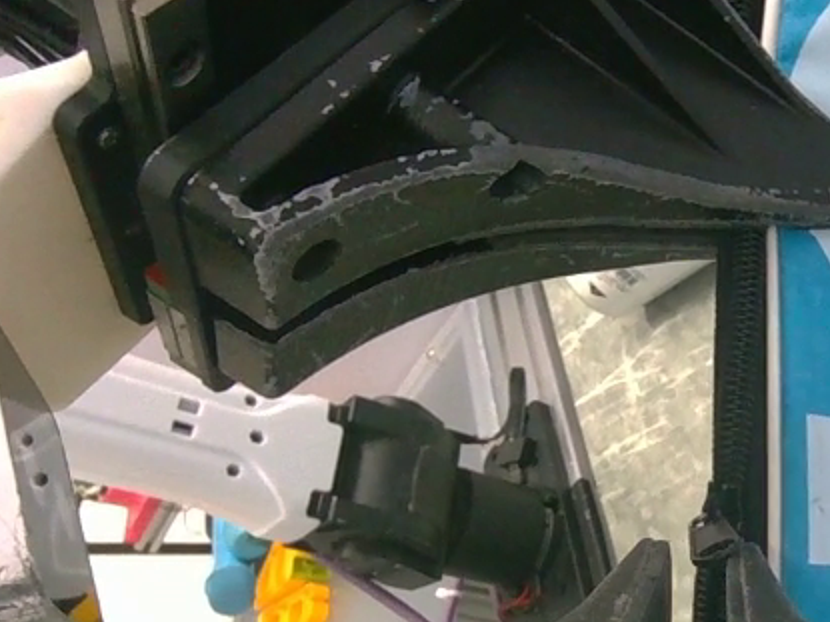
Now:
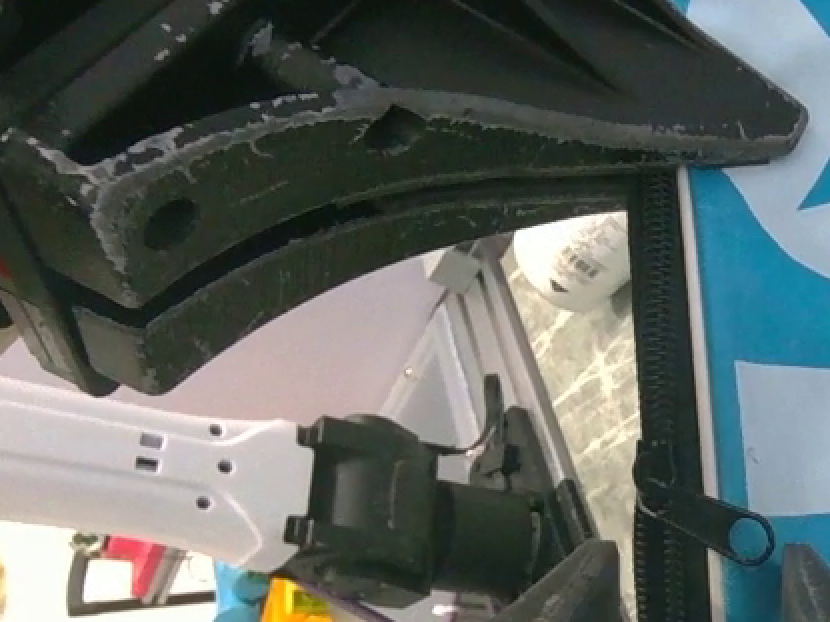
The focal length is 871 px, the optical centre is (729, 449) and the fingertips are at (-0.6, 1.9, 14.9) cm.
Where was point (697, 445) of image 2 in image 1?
[765, 491]
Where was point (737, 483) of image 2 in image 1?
[799, 529]
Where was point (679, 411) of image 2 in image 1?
[750, 457]
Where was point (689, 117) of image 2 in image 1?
[784, 180]
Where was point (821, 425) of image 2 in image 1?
out of view
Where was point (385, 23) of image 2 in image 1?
[511, 70]
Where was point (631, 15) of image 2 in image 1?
[738, 76]
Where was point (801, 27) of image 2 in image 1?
out of view
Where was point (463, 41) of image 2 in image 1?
[579, 91]
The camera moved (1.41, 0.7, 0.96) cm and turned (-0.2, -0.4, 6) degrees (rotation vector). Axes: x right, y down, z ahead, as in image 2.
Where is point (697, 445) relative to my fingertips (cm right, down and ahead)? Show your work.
In image 1: (765, 491)
Lens distortion: small
With the camera's turn undone = (765, 491) rotated by (0.2, 0.4, -6) degrees = (775, 484)
Disparity in x = 775 - 697 = 78 px
Pixels from centre = 775 - 729 = 46 px
Depth = (focal length * move right - pixels from centre * move ahead) / disparity = (871 * 1.41 - 46 * 0.96) / 78 = (1228.11 - 44.16) / 78 = 1183.95 / 78 = 15.2 cm
Right of the camera = (x - centre x) * depth / focal length = (697 - 729) * 15.2 / 871 = -0.6 cm
Down from the camera = (y - centre y) * depth / focal length = (445 - 449) * 15.2 / 871 = -0.1 cm
From the fingertips = (right, down, depth) - fingertips = (-0.6, -0.1, 15.2) - (-0.6, 1.9, 14.9) = (0.0, -2.0, 0.3) cm
If I closed now, would that point be between the fingertips? no
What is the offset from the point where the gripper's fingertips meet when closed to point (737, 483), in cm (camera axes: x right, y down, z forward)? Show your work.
In image 1: (799, 529)
Lens distortion: small
With the camera's turn undone = (799, 529) rotated by (0.2, 0.4, -6) degrees = (813, 518)
Disparity in x = 813 - 737 = 76 px
Pixels from centre = 813 - 729 = 84 px
Depth = (focal length * move right - pixels from centre * move ahead) / disparity = (871 * 1.41 - 84 * 0.96) / 76 = (1228.11 - 80.64) / 76 = 1147.47 / 76 = 15.1 cm
Right of the camera = (x - centre x) * depth / focal length = (737 - 729) * 15.1 / 871 = 0.1 cm
Down from the camera = (y - centre y) * depth / focal length = (483 - 449) * 15.1 / 871 = 0.6 cm
From the fingertips = (right, down, depth) - fingertips = (0.1, 0.6, 15.1) - (-0.6, 1.9, 14.9) = (0.7, -1.3, 0.2) cm
If I closed now, would that point be between the fingertips? maybe
